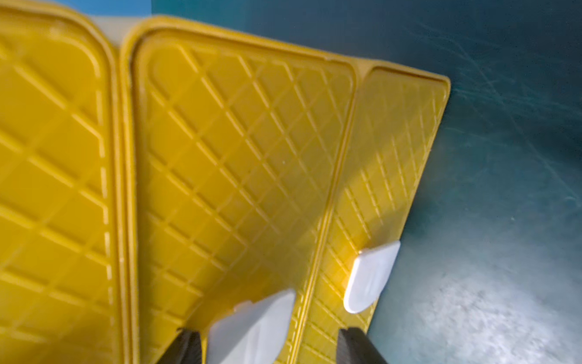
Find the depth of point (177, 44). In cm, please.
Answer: 6.1 cm
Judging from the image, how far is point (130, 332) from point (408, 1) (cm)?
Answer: 19.0 cm
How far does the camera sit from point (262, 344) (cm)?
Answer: 10.4 cm
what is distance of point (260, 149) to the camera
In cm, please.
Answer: 8.5 cm
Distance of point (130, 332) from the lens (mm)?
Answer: 76 mm
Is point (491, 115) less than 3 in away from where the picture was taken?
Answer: No
